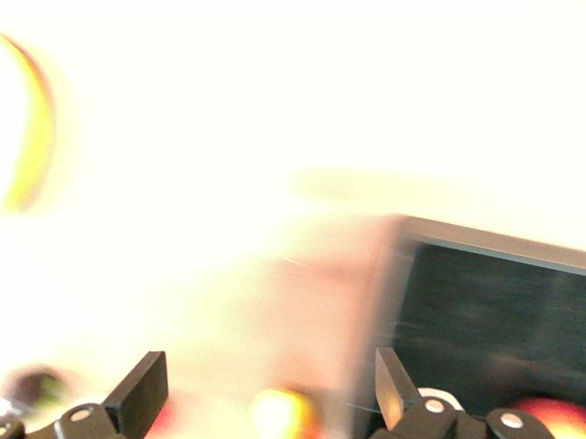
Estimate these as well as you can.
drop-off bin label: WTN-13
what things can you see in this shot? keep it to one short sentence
a yellow banana-like curve, a dark tray or box with a grey rim, some blurry round red and yellow items, a small dark blurry object and the gripper's black fingers.

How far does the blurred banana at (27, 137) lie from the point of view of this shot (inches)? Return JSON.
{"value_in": 13.8}

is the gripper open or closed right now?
it's open, with a clear gap between the two fingers.

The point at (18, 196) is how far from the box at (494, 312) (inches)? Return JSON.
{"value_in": 19.6}

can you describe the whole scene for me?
it's a blurry, very overexposed view of a pale, partly wood-toned surface. a dark tray or box with a grey rim sits on the right, a curved yellow shape is at the left edge, and a few round red and yellow items are near the bottom. two black gripper fingers poke in from the bottom edge.

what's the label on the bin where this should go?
the drop-off bin label is WTN-13.

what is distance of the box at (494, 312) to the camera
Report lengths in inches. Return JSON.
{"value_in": 13.2}

